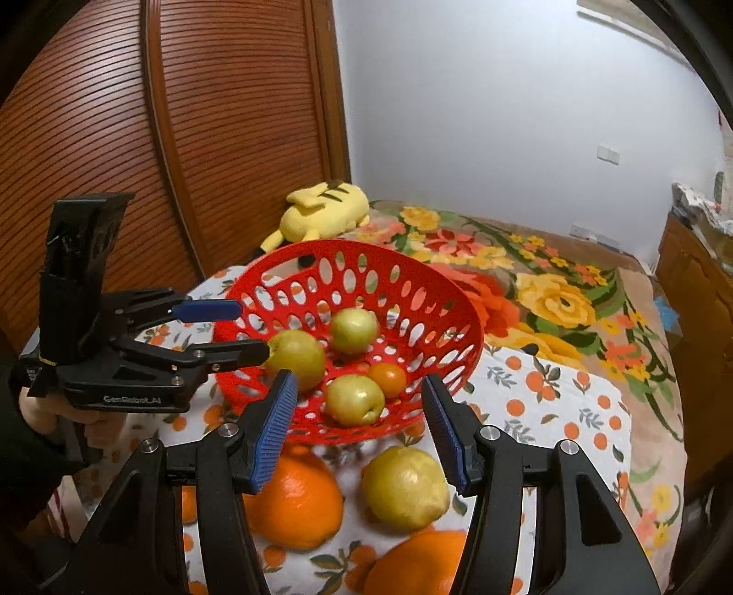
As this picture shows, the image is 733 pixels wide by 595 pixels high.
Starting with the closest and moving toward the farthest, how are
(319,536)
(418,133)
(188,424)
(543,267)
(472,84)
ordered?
(319,536) → (188,424) → (543,267) → (472,84) → (418,133)

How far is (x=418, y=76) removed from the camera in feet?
4.755

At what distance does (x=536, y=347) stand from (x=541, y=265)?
460mm

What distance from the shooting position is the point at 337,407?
0.226m

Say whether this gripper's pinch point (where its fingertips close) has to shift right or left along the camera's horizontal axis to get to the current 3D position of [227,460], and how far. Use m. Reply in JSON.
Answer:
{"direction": "left", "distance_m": 0.037}

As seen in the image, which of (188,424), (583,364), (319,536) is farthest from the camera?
(583,364)

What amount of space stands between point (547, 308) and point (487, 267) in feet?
0.888

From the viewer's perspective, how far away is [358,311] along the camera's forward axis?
30.1cm

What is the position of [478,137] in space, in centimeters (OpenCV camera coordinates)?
(80.5, -111.9, 153.5)

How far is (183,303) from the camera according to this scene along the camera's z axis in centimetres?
19.2

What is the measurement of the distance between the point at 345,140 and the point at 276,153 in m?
1.323

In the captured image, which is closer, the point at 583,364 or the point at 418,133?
the point at 583,364

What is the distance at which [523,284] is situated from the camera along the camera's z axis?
2.738 feet

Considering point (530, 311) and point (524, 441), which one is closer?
point (524, 441)

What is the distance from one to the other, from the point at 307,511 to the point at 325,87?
1.352 meters

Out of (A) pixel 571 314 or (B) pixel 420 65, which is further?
(B) pixel 420 65

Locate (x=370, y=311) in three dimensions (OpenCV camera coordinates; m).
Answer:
(0.012, 0.009, 0.307)

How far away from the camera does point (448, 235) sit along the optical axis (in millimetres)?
1125

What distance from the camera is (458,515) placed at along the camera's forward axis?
0.566 feet

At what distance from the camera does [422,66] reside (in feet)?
4.543

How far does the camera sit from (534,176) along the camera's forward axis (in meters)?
1.487

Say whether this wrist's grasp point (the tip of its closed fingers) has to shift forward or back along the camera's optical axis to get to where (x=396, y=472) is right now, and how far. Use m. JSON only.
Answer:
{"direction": "forward", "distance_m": 0.035}

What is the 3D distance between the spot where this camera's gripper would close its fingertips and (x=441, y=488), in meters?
0.111

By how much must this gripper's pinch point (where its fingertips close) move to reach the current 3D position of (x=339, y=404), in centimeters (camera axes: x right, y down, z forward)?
(-1.8, 4.9, 9.7)

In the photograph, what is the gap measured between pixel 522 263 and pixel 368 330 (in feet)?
2.931

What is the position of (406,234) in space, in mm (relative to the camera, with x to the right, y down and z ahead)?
(197, -287, 1145)

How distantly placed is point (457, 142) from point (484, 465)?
2062mm
